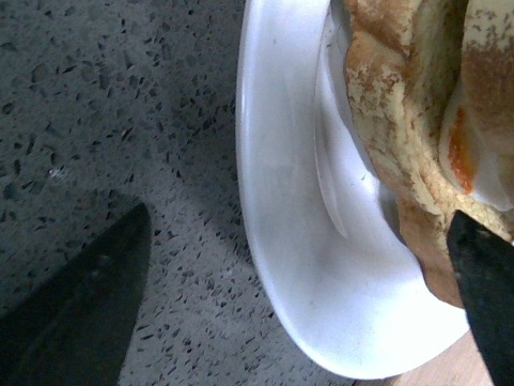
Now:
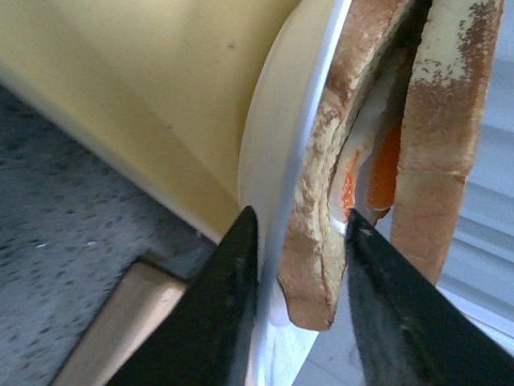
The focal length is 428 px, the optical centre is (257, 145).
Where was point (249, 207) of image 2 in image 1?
on the gripper
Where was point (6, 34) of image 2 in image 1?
out of view
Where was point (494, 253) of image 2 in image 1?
out of view
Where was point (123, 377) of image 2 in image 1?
on the gripper
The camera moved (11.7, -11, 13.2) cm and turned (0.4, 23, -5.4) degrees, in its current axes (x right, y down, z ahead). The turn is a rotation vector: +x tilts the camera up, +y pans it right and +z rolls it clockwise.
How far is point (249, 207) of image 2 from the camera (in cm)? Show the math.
In image 1: it moves with the camera, so can't triangulate
Depth by eye ≈ 10.0 cm
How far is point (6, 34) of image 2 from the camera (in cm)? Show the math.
In image 1: out of view, so can't triangulate
Depth by eye ≈ 7.2 cm
